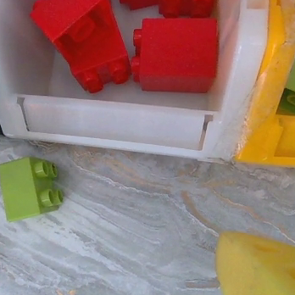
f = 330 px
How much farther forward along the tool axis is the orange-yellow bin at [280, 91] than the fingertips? Approx. 5.0 centimetres.
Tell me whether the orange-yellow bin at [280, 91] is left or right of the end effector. Right.
